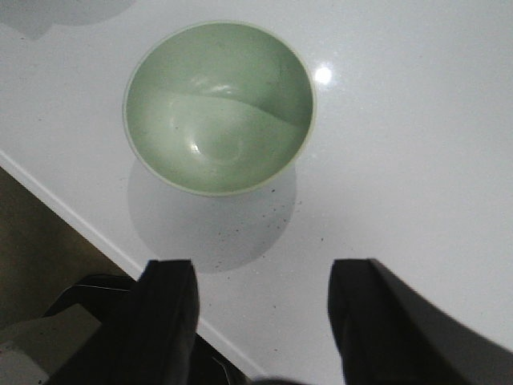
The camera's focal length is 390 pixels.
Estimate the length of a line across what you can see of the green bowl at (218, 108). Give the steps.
True size ≈ 13.0 cm
Edges: (123, 108), (313, 108)
Size in the image = 313 - 123 = 190 px
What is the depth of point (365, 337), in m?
0.082
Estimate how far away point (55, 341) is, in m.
0.735
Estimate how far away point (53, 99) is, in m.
0.354
